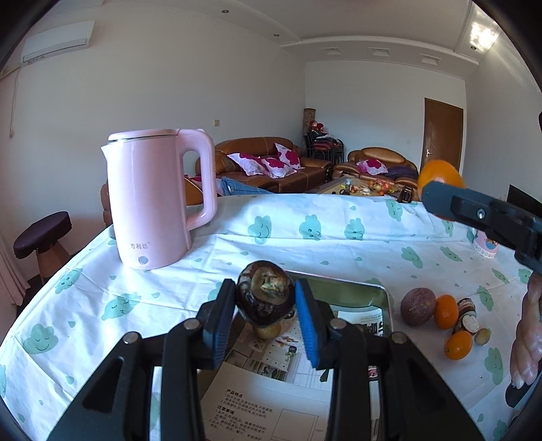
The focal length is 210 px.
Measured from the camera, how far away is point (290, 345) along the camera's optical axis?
0.19m

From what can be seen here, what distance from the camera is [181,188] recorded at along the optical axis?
1.014 feet

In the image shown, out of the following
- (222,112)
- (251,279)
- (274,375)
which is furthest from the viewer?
(222,112)

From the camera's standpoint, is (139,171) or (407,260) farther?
(407,260)

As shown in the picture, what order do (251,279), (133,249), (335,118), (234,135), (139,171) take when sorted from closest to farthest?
(251,279), (139,171), (133,249), (234,135), (335,118)

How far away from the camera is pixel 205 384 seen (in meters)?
0.14

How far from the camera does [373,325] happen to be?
0.20m

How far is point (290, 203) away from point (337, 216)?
99 mm

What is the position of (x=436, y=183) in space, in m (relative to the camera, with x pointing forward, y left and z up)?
(0.083, -0.094, 0.027)

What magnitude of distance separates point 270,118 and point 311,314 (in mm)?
3726

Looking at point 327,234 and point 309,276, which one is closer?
point 309,276

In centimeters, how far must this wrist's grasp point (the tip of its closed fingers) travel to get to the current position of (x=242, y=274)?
1.9

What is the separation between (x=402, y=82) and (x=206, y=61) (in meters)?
3.63

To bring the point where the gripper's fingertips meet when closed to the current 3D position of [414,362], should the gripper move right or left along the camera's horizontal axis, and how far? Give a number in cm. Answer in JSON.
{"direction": "right", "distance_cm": 5.3}

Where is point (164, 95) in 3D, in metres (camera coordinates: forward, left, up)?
(1.725, 1.112, 1.514)

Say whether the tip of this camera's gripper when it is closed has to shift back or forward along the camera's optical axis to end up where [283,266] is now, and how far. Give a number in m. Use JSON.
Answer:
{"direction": "forward", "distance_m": 0.182}

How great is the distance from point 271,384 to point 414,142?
4501 millimetres

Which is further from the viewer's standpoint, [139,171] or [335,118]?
[335,118]

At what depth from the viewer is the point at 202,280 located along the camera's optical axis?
11.17 inches

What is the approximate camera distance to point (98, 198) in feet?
4.93

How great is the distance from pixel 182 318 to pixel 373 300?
228mm

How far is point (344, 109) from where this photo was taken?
11.717ft

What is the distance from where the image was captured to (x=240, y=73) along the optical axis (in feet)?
7.89

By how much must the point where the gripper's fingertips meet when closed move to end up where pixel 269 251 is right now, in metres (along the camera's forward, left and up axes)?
(0.220, -0.007, 0.001)

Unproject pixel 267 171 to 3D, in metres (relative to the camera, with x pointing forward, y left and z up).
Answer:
(2.361, -0.029, 0.706)

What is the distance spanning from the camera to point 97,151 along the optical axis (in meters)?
1.37

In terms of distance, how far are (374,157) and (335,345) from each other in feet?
13.06
